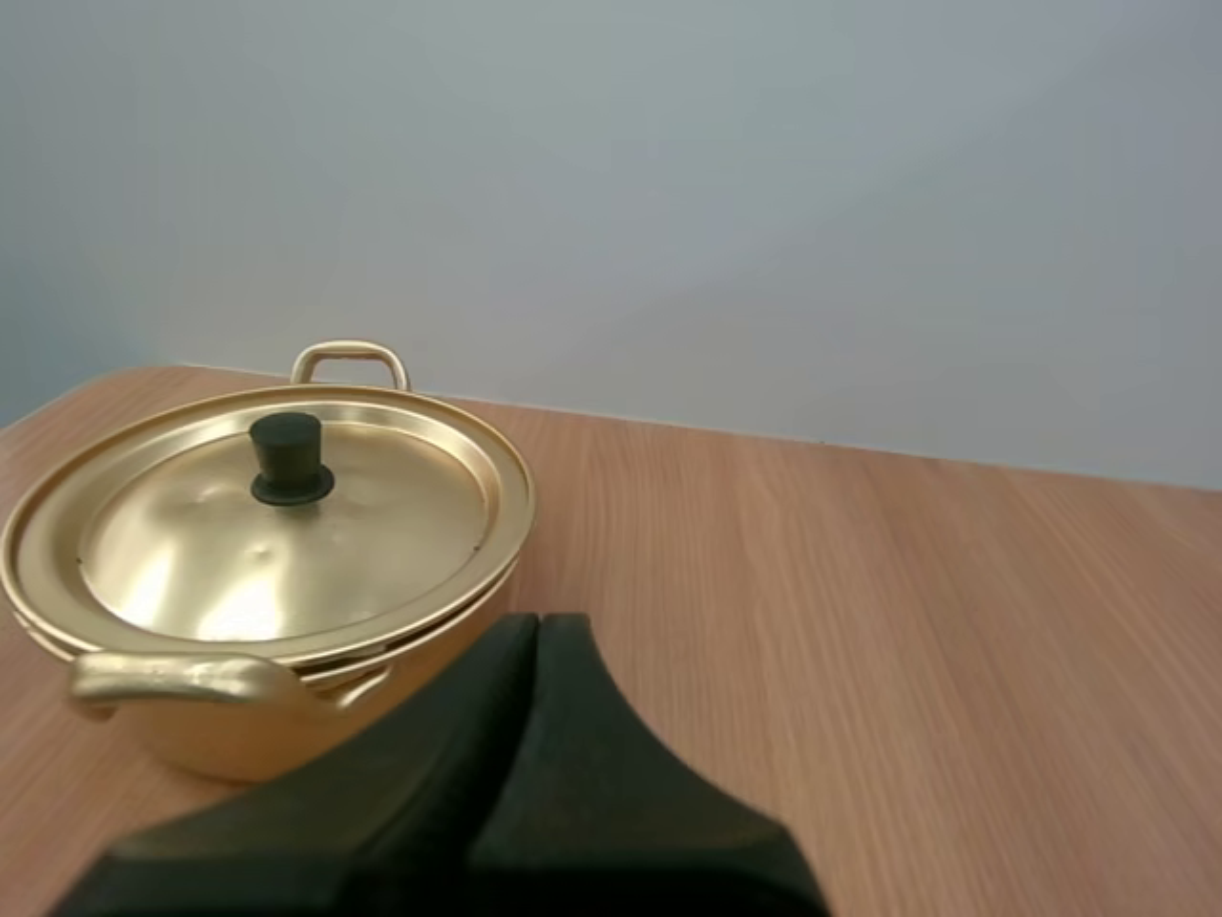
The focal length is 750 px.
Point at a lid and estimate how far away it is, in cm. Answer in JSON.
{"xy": [298, 524], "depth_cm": 23.6}
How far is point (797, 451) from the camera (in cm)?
48.2
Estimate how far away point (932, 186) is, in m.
0.419
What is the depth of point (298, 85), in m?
0.412
